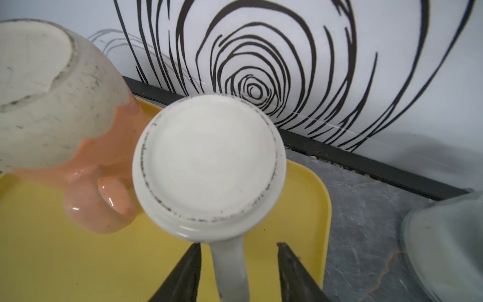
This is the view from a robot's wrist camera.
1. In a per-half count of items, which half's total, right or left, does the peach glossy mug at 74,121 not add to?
right
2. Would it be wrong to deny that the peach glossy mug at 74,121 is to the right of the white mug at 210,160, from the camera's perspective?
no
